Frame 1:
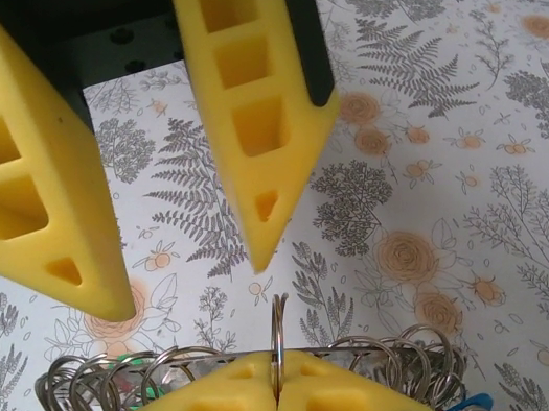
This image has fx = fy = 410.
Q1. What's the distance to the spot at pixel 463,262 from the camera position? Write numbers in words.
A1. twenty-seven centimetres

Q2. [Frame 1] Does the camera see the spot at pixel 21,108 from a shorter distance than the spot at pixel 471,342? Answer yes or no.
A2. yes

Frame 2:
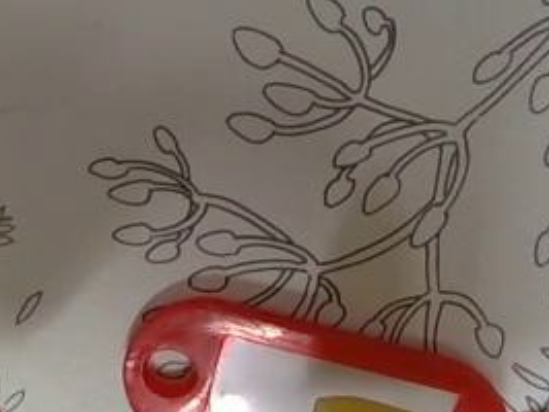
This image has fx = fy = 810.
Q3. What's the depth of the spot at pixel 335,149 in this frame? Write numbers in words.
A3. ten centimetres

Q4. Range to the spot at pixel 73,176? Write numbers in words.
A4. ten centimetres

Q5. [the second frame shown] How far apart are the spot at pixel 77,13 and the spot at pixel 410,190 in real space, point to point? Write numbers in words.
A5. four centimetres

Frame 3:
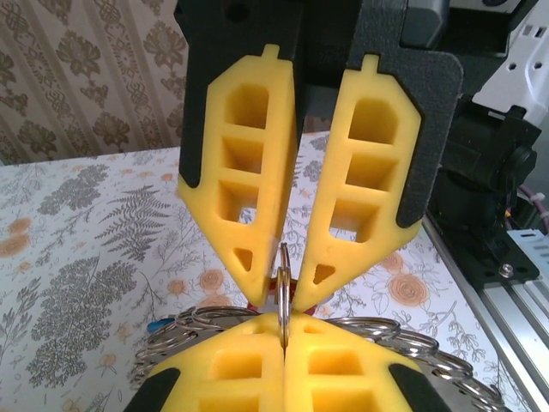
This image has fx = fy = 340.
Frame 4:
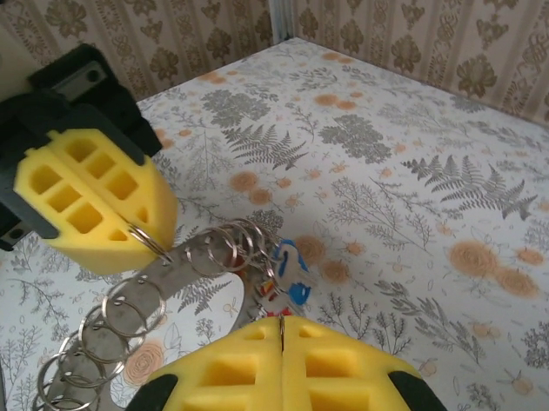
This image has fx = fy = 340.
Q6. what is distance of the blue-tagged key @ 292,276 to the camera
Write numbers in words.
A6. nineteen centimetres

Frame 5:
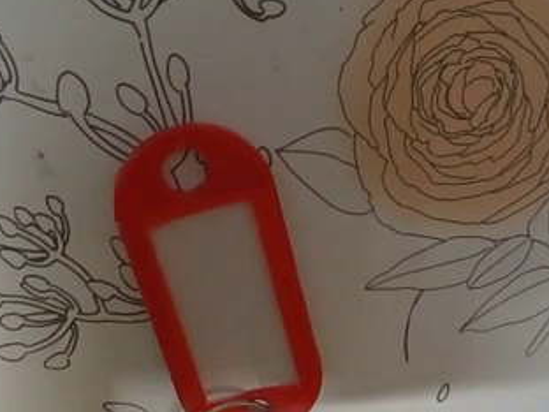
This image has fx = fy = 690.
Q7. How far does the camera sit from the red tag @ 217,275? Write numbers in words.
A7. ten centimetres

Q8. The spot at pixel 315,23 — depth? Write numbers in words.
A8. nine centimetres

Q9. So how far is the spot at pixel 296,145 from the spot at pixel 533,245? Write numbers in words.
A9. four centimetres

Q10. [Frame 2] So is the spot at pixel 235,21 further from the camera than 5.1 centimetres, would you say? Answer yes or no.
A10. yes

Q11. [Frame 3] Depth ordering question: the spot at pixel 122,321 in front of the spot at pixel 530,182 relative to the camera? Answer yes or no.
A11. yes

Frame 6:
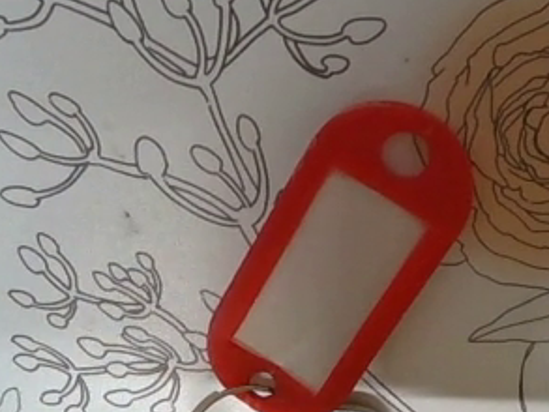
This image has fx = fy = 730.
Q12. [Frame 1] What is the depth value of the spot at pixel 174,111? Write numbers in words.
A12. thirty-six centimetres

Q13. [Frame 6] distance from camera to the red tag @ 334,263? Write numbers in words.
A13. ten centimetres

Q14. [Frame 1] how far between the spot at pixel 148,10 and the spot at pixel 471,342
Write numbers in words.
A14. twenty-four centimetres

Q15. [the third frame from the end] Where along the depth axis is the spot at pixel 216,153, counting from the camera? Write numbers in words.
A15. fifty-three centimetres

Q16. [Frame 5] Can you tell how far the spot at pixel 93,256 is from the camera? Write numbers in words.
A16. nine centimetres

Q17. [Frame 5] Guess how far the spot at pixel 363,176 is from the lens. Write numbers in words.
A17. ten centimetres

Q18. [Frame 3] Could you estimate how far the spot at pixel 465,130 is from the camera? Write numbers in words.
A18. thirty-two centimetres

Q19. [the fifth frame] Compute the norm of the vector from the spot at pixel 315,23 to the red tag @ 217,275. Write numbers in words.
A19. four centimetres

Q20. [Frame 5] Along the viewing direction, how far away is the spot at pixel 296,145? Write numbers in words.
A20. nine centimetres

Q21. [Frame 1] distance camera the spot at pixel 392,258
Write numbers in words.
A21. twenty-eight centimetres

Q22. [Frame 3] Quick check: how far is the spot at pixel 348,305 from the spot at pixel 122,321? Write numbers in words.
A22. twenty-three centimetres

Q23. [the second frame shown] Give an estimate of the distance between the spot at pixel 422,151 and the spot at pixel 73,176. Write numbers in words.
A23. four centimetres

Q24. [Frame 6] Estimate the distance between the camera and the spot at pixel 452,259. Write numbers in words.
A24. ten centimetres

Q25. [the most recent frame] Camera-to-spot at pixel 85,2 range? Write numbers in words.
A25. nine centimetres

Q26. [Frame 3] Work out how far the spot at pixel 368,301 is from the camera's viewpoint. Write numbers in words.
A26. thirty-four centimetres

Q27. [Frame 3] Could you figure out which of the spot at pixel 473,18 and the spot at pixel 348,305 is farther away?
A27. the spot at pixel 348,305

